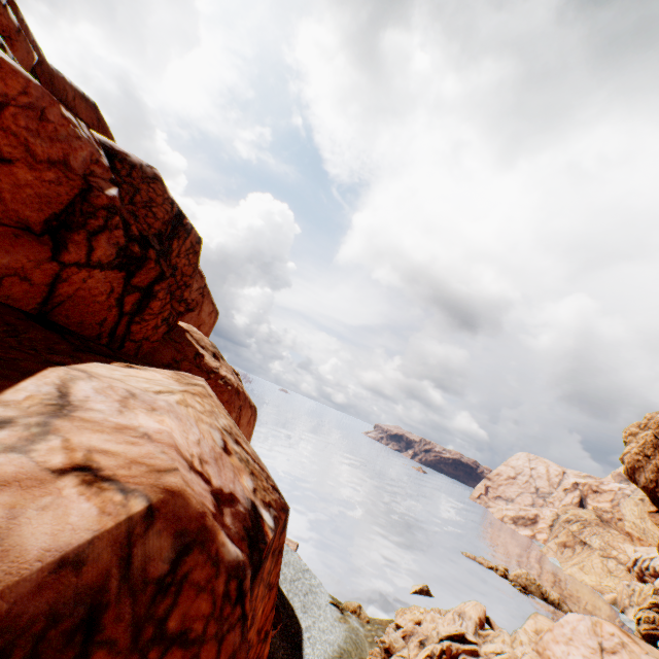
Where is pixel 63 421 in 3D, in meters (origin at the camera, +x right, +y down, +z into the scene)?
(-3.99, 1.38, 4.93)

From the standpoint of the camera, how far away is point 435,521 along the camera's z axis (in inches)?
2997

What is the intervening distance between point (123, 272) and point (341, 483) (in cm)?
7384

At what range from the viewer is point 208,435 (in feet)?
23.7

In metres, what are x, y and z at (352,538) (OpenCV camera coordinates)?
(3.31, 29.82, 47.12)

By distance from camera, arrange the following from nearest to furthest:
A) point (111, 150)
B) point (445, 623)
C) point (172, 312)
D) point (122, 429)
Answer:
point (122, 429) → point (111, 150) → point (172, 312) → point (445, 623)

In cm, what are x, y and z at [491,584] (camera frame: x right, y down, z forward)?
(2544, 3998, 5169)

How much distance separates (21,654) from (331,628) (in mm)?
30392

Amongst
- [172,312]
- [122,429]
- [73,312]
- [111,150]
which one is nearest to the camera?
[122,429]

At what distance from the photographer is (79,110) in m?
24.3

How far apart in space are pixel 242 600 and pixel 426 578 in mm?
51120

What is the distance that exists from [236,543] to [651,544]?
11450cm

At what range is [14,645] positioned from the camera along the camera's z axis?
281 centimetres

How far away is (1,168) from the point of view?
8539mm

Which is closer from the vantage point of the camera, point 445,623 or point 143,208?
point 143,208

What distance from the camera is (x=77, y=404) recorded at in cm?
548

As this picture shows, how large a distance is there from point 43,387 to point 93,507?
289cm

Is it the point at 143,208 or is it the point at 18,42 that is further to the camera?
the point at 18,42

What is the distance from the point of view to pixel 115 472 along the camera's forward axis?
4.42 metres

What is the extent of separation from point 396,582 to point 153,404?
45.3 m

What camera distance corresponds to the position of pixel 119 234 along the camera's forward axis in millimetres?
11875

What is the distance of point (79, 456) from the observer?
441 cm

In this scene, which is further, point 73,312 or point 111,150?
point 111,150
